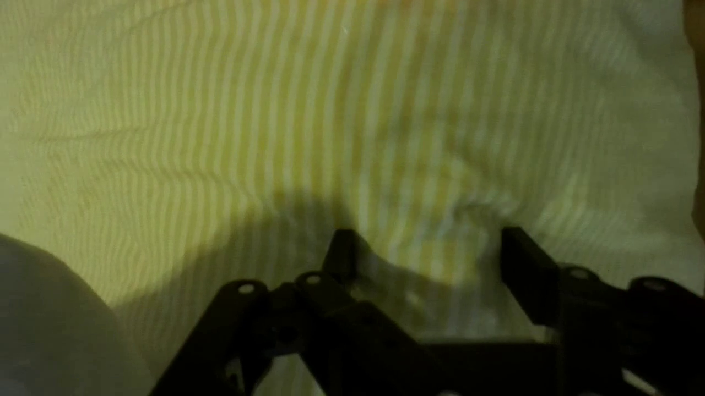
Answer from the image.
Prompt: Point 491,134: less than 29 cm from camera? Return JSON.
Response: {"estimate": true}

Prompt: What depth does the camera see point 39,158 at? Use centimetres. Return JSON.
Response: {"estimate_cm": 27.3}

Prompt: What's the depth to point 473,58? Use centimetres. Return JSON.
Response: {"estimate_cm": 14.8}

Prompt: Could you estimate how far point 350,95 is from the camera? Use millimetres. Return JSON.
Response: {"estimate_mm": 147}

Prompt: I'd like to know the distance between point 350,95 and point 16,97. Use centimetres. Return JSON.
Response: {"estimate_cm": 28.9}

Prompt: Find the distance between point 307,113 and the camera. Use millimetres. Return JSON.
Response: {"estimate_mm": 152}

